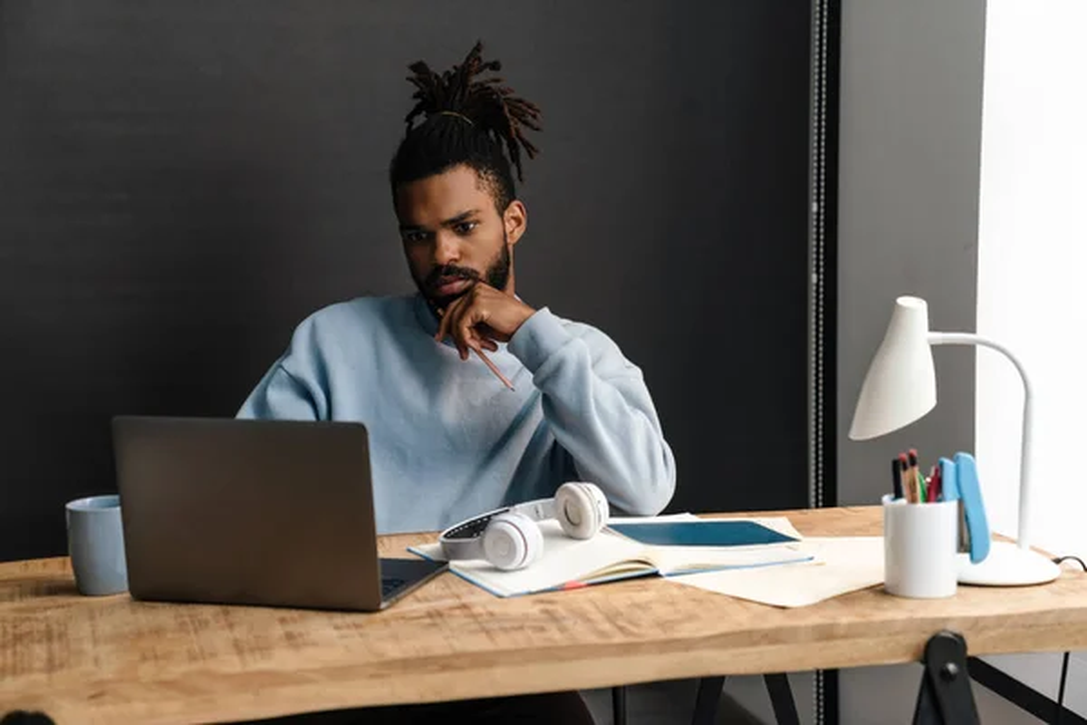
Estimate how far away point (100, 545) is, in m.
2.940
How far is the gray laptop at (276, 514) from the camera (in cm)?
283.5
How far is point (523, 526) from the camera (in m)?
3.039
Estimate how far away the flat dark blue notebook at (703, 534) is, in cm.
312.7
